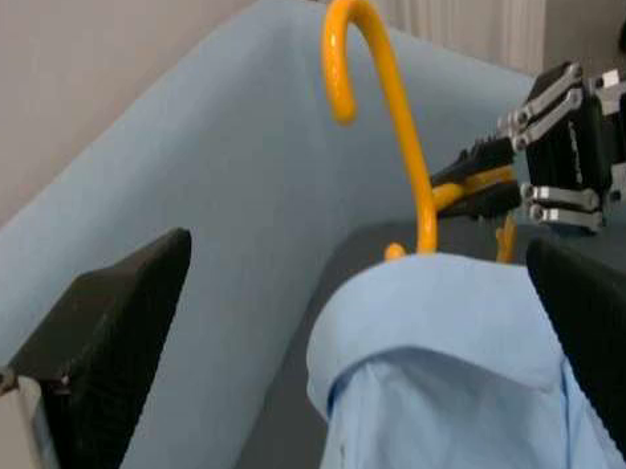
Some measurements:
* **deeper object, point 360,51 vs point 480,16:** point 480,16
* **point 536,39 depth estimate:** 1129 mm
* **depth at point 422,65:** 701 mm
* **distance from camera to point 288,8:** 781 mm
* **point 511,203 z distance from camera:** 296 mm
* **spatial distance point 288,8 to point 480,16:** 634 mm
* **point 360,51 to point 422,65 straight line:** 108 mm
* **real distance point 47,215 to point 511,203:** 464 mm
